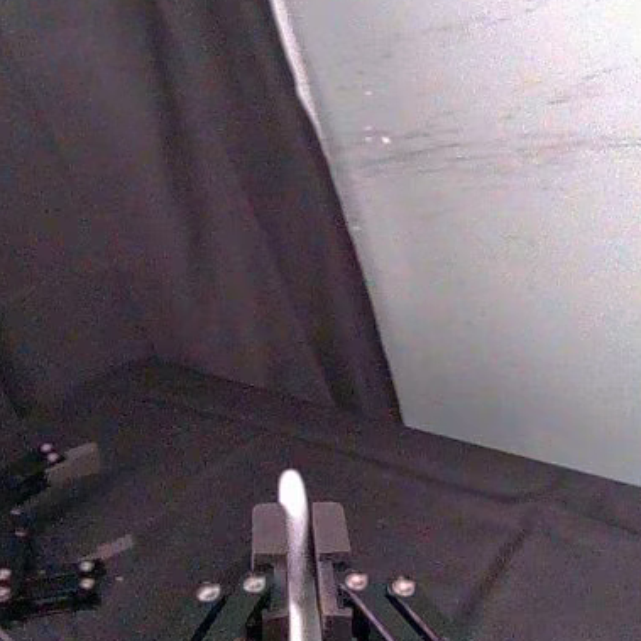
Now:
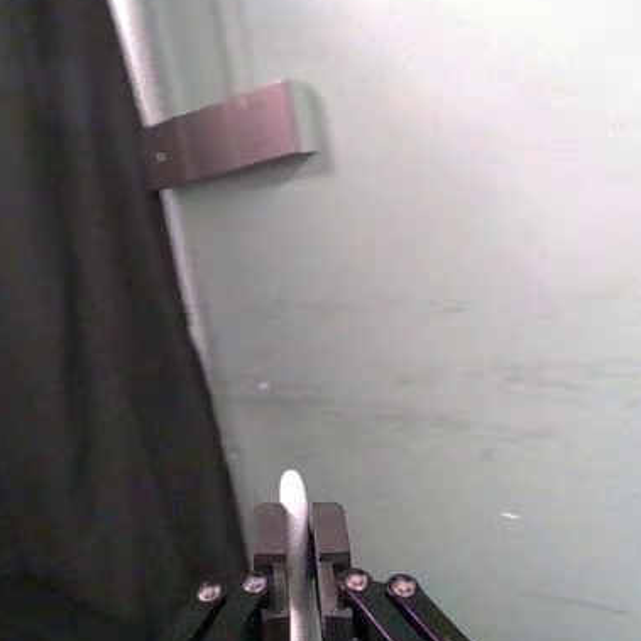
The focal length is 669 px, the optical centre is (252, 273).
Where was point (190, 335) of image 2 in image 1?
[297, 98]
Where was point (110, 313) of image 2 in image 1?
[205, 78]
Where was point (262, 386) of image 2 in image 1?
[382, 141]
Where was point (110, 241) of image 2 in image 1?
out of view
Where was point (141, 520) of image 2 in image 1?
[263, 300]
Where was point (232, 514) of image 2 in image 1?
[359, 289]
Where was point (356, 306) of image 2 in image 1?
[492, 17]
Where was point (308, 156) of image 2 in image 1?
out of view
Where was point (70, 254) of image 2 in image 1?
[152, 13]
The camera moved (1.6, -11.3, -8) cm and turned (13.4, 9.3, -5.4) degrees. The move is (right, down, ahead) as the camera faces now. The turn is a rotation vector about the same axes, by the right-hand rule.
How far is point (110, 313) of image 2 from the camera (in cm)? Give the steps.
In image 1: (205, 78)
Lens distortion: small
Without the rotation = (205, 78) rotated by (-13.4, -9.3, 5.4) degrees = (109, 229)
Shift in y = 229 - 313 = -84 px
Pixels from centre = 229 - 273 = -44 px
Depth = (focal length × move down - pixels from centre × move ahead) / shift = (669 × (-11.3) - (-44) × (-8)) / (-84) = (-7559.7 - 352) / (-84) = -7911.7 / (-84) = 94.2 cm
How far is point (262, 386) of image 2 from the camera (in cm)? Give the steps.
In image 1: (382, 141)
Lens distortion: small
Without the rotation = (382, 141) rotated by (-13.4, -9.3, 5.4) degrees = (274, 308)
Shift in y = 308 - 386 = -78 px
Pixels from centre = 308 - 273 = 35 px
Depth = (focal length × move down - pixels from centre × move ahead) / shift = (669 × (-11.3) - 35 × (-8)) / (-78) = (-7559.7 - (-280)) / (-78) = -7279.7 / (-78) = 93.3 cm
